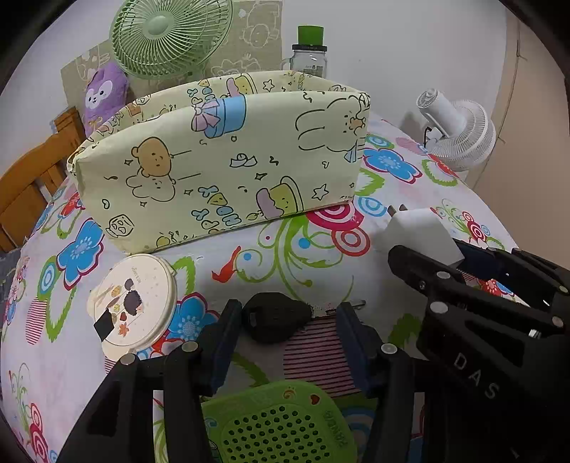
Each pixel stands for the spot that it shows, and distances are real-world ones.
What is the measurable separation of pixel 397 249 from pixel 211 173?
0.117 m

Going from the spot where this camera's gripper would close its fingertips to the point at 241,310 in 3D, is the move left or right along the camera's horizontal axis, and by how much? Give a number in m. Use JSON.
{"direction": "left", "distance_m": 0.024}

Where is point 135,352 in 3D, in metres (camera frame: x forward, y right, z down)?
(0.102, -0.095, 0.065)

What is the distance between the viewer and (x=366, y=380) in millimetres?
64

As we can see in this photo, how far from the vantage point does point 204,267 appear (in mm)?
145

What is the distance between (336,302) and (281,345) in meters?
0.043

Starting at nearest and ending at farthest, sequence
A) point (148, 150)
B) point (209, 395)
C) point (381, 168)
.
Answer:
point (209, 395) → point (148, 150) → point (381, 168)

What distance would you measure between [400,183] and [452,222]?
0.234 ft

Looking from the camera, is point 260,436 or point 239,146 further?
point 239,146

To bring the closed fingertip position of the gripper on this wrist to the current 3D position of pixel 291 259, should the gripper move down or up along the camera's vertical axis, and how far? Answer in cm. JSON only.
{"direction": "up", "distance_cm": 2.8}

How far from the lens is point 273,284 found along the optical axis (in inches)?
5.44

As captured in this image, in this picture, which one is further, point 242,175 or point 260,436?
point 242,175

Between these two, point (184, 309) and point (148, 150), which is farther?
point (184, 309)

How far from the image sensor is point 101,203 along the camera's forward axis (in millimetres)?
98

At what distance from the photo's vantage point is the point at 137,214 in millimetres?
117

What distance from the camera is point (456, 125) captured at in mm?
435

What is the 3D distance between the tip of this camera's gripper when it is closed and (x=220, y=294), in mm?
43

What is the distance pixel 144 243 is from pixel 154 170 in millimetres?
64

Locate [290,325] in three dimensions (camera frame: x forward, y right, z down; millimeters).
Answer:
(115, 2, 42)

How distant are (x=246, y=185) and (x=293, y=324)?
0.087 m

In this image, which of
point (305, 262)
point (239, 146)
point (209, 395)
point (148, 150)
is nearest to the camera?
point (209, 395)

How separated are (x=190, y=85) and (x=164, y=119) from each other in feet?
0.494

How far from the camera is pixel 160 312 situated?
0.374ft

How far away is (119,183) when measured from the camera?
0.094m

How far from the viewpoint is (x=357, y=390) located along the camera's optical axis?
9.6 cm

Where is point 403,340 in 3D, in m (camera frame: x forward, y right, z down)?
(0.113, 0.071, 0.056)

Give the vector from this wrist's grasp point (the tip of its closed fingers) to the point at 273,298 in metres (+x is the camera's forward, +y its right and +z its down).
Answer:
(-0.005, -0.008, -0.006)
